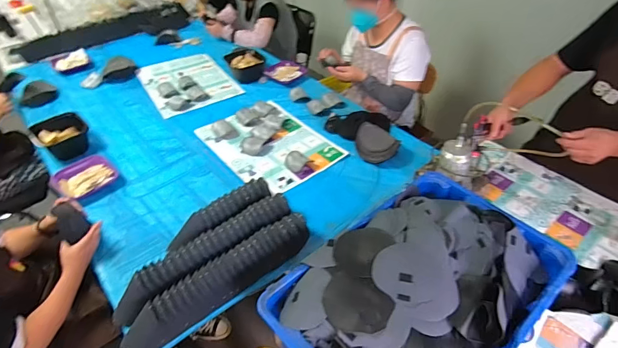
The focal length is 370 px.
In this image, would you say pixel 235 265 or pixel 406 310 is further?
pixel 235 265

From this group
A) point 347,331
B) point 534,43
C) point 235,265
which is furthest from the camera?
point 534,43

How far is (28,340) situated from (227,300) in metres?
0.520

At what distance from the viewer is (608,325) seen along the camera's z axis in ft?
3.064

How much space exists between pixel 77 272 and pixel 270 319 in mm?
616

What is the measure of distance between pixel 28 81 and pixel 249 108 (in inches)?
43.45

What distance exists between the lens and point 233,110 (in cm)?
163.4

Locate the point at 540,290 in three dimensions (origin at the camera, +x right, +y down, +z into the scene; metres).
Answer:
(0.561, 0.282, 0.905)

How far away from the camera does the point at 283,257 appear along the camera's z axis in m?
1.054

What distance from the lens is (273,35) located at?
230.2 centimetres

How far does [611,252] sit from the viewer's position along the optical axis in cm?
110.0

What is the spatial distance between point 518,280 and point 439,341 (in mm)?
270

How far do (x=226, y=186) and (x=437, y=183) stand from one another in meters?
0.709

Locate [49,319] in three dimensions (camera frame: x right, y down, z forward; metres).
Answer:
(-0.701, 0.394, 1.010)

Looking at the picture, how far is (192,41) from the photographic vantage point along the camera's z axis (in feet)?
7.250

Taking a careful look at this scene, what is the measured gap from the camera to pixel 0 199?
1658mm

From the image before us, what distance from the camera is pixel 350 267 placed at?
870 mm

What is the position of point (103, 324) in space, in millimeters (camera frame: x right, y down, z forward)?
(-615, 449, 1118)

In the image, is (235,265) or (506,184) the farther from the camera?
(506,184)

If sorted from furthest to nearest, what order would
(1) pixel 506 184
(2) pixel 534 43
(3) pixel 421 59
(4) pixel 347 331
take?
(2) pixel 534 43, (3) pixel 421 59, (1) pixel 506 184, (4) pixel 347 331

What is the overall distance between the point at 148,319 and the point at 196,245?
0.214 meters

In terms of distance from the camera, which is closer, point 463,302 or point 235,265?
point 463,302

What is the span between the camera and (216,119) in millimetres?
1598
